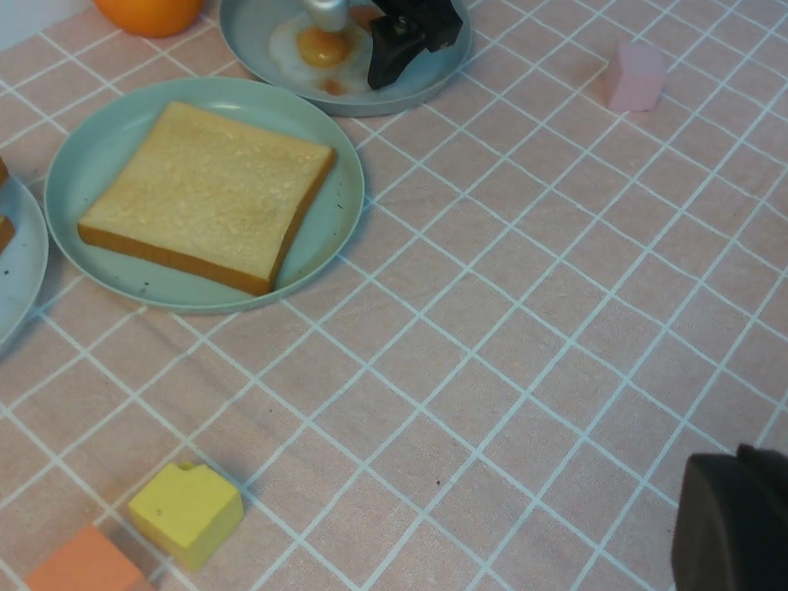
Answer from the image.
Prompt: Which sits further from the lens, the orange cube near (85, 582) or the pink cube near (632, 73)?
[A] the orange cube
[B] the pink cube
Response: B

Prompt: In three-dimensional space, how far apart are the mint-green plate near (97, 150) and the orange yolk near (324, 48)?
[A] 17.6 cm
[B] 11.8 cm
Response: A

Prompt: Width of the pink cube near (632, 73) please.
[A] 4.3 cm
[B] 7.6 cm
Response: A

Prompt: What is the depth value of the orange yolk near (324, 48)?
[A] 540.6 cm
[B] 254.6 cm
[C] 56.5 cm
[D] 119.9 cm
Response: C

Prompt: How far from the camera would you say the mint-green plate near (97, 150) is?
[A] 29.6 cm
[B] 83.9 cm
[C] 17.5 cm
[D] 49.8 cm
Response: D

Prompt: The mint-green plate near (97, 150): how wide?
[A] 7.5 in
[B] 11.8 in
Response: A

